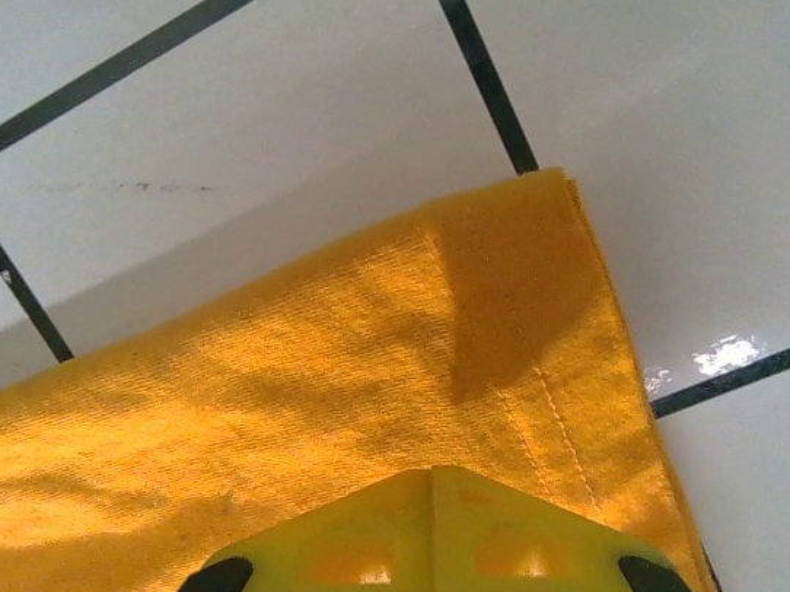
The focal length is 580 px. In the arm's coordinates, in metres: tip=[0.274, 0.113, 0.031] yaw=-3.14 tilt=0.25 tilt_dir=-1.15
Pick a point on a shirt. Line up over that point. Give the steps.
Shirt: pixel (319, 353)
Where the gripper would land: (440, 454)
Offset right in the image ≈ -0.021 m
Offset up in the image ≈ 0.019 m
Image right, in the arm's axes = (cos(yaw), sin(yaw)) = (cos(-3.14), sin(-3.14)) = (-1.000, -0.002)
Image up, in the arm's axes = (-sin(yaw), cos(yaw)) = (0.002, -1.000)
Move = offset right * image right + offset up * image up = -0.021 * (-1.000, -0.002) + 0.019 * (0.002, -1.000) = (0.021, -0.019) m
Goal = tip + move = (0.274, 0.113) + (0.021, -0.019) = (0.295, 0.094) m
Distance to move = sqrt(0.021^2 + (-0.019)^2) = 0.028 m
Lined up already (within 0.02 m)? 0.028 >= 0.02, so no
